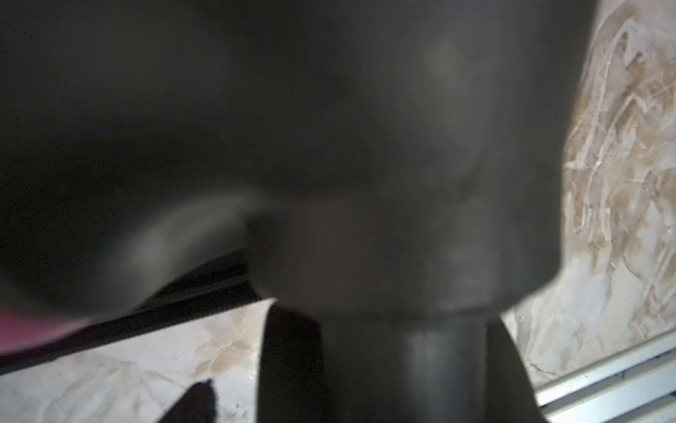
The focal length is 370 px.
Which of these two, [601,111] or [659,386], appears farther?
[659,386]

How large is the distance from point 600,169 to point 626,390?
155mm

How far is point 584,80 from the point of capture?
24.5 cm

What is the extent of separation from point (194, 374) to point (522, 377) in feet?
0.765

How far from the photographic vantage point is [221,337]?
0.833 feet

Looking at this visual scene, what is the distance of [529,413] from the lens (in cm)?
7.3

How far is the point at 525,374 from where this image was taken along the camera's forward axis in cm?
7.7

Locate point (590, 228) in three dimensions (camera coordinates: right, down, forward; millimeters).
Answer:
(181, 11, 257)

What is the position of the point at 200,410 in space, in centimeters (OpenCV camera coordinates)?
(-3.2, 4.3, 9.1)

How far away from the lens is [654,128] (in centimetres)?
25.1

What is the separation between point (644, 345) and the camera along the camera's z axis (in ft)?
0.884

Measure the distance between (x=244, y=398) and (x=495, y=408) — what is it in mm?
225

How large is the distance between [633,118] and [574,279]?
115 mm

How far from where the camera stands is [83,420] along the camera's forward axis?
10.08 inches

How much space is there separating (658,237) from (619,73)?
0.115 metres

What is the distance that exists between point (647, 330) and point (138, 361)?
35.8 cm

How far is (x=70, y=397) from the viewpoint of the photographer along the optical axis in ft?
0.834

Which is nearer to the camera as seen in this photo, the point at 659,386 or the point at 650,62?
the point at 650,62

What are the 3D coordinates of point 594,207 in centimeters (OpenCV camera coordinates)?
(18.3, -0.3, 25.6)

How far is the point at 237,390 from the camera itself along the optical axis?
258 mm
